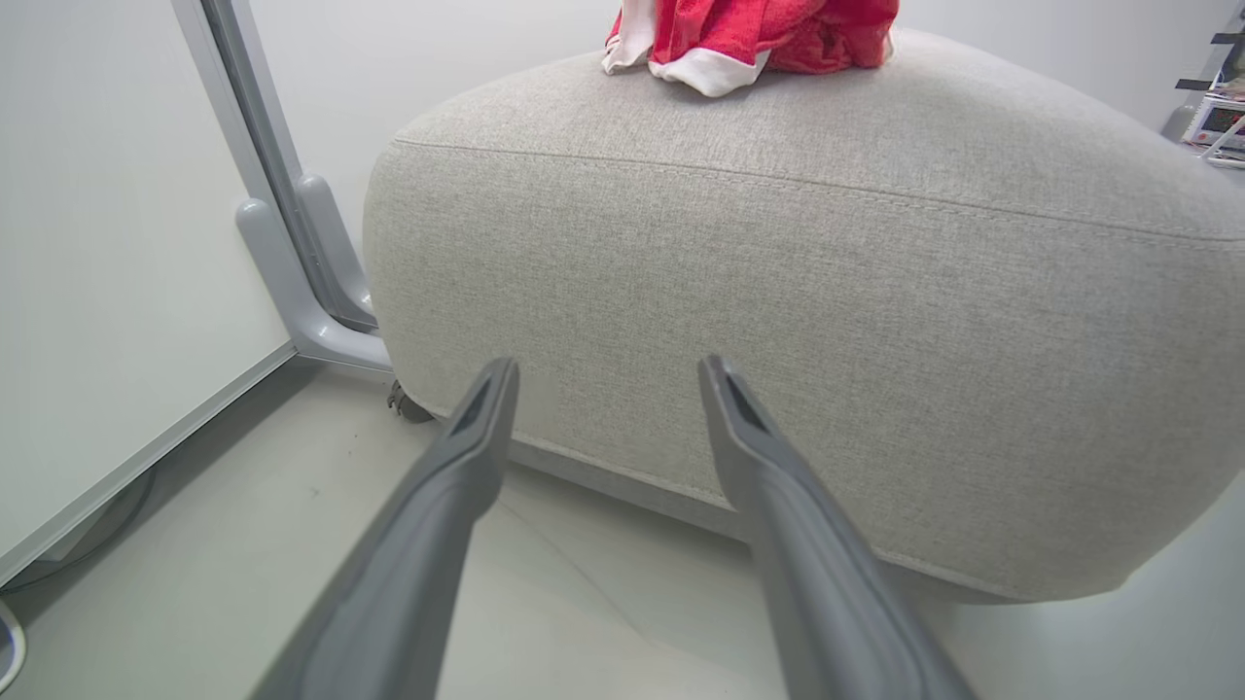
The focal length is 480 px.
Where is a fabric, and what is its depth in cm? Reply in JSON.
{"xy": [706, 42], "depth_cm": 26.1}
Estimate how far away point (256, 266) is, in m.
0.502
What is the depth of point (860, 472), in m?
0.267
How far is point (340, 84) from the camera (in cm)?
55.4
